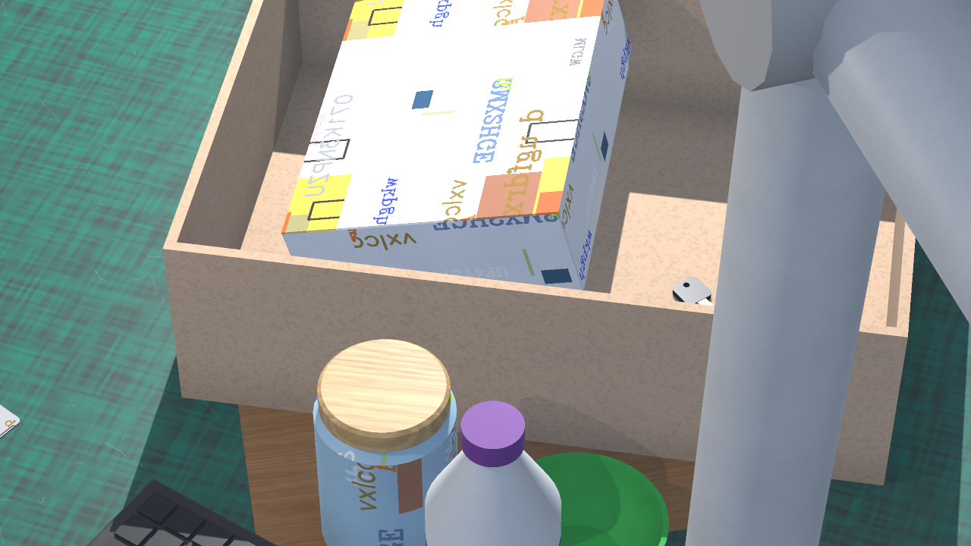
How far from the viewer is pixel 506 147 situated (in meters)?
1.475

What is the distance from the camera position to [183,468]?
145.8cm

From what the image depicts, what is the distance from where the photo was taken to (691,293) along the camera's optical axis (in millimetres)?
1543

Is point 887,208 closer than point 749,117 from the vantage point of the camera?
No

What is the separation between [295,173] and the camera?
63.86 inches

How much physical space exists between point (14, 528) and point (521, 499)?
337 mm

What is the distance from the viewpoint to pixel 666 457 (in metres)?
1.461

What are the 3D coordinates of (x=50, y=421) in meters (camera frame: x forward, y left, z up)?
(1.482, 0.247, -0.084)

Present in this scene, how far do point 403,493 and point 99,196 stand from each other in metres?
0.365

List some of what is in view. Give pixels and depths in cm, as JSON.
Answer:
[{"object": "box", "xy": [465, 139], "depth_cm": 149.0}]

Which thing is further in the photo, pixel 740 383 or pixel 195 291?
pixel 195 291

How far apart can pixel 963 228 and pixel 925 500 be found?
76.6 centimetres

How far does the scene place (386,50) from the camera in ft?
5.153

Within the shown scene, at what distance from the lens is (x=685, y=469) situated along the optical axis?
1456 mm

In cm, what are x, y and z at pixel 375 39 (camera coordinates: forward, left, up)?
(158.2, 6.7, 14.2)

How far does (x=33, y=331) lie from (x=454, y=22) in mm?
311

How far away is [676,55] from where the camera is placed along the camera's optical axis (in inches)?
64.49

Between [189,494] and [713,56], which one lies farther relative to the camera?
[713,56]
